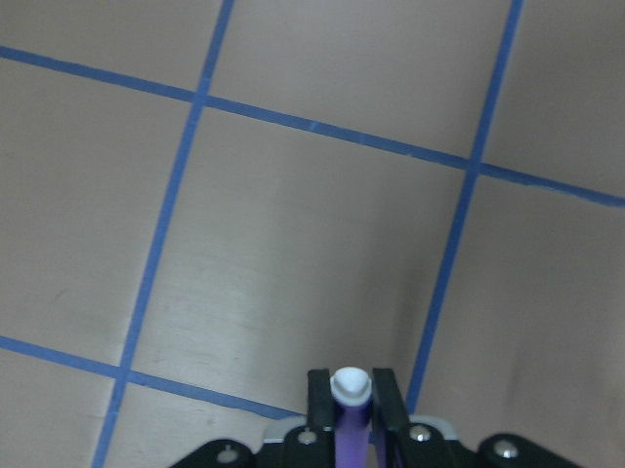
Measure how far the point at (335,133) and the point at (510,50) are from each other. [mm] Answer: Estimated: 159 millimetres.
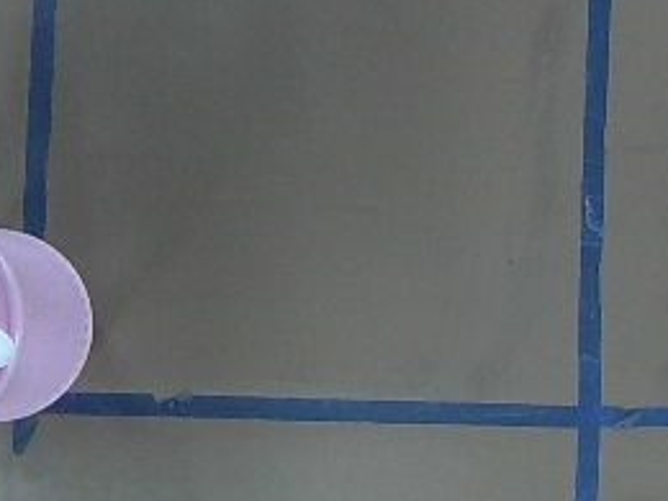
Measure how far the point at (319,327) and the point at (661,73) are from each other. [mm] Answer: Estimated: 191 millimetres.
